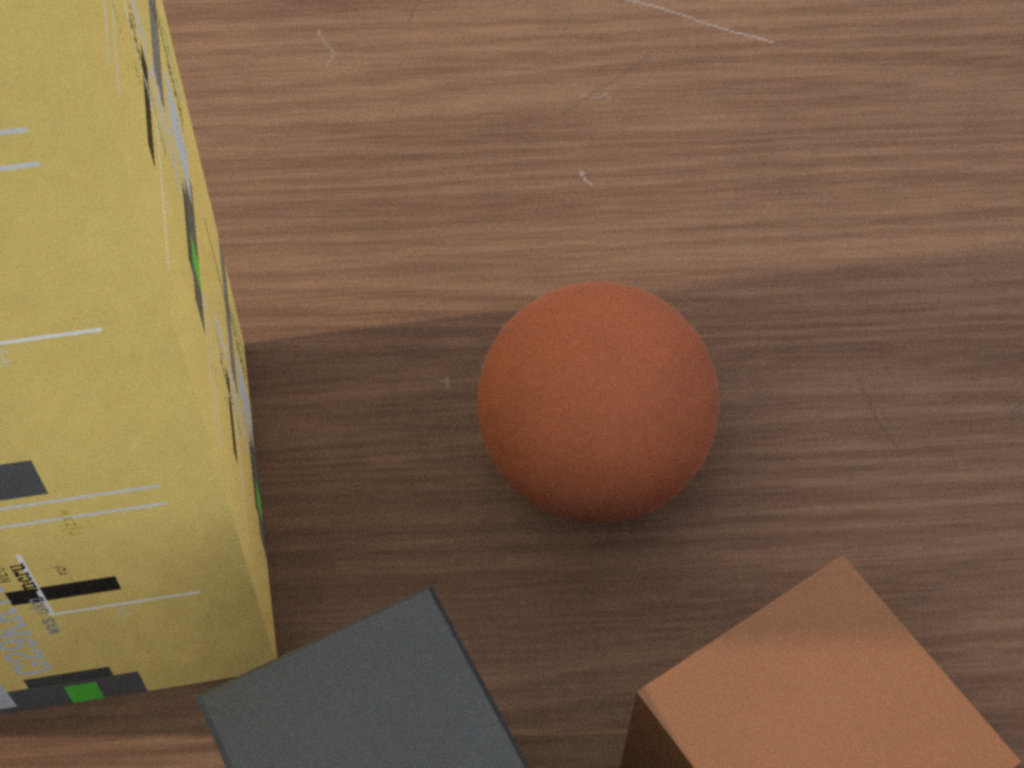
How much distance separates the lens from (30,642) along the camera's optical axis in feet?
0.835

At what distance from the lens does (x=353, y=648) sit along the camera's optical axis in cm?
21.7

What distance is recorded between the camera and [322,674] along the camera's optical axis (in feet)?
0.707

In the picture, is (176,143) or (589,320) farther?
(589,320)

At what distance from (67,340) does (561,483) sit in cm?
10.6

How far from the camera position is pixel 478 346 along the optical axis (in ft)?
1.043

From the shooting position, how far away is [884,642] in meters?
0.244

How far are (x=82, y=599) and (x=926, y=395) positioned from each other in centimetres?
16.3

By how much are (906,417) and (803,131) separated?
72 millimetres

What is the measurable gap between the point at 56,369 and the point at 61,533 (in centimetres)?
4.2

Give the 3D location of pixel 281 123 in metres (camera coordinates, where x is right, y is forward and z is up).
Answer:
(-0.049, 0.347, 0.056)

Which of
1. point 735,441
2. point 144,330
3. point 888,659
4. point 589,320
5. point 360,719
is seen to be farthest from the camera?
point 735,441

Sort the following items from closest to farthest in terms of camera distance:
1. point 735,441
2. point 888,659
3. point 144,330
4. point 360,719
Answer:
point 144,330 < point 360,719 < point 888,659 < point 735,441

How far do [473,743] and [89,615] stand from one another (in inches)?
2.87

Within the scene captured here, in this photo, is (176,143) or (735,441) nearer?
(176,143)

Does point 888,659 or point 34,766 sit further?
point 34,766

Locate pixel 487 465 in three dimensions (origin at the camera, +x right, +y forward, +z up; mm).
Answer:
(-5, 304, -15)

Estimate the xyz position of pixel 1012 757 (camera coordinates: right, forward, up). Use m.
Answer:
(0.073, 0.235, -0.054)

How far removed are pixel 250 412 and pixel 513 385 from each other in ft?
0.201

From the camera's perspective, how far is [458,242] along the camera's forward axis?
331 mm

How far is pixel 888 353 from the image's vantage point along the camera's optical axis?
12.53 inches

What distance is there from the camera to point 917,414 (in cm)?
31.1

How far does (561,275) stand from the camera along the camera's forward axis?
327 mm
